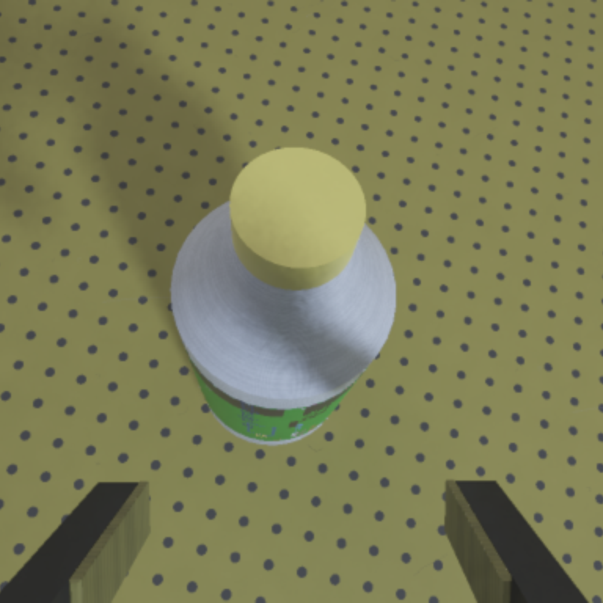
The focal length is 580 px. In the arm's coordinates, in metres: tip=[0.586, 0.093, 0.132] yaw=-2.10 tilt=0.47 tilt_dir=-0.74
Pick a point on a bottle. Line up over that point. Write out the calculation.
Bottle: at (289, 322)
Where the gripper would land: (274, 510)
Gap right in the image ~ -0.002 m
Gap up in the image ~ 0.043 m
Image right, in the arm's axes = (cos(yaw), sin(yaw)) = (cos(-2.10), sin(-2.10)) = (-0.505, -0.863)
Image up, in the arm's axes = (-sin(yaw), cos(yaw)) = (0.863, -0.505)
Move = gap right * image right + gap up * image up = -0.002 * (-0.505, -0.863) + 0.043 * (0.863, -0.505) = (0.038, -0.020) m
Goal = tip + move = (0.586, 0.093) + (0.038, -0.020) = (0.624, 0.073) m
Length of the move = sqrt(0.038**2 + (-0.020)**2) = 0.043 m
Lined up already (within 0.02 m)? 0.043 >= 0.02, so no
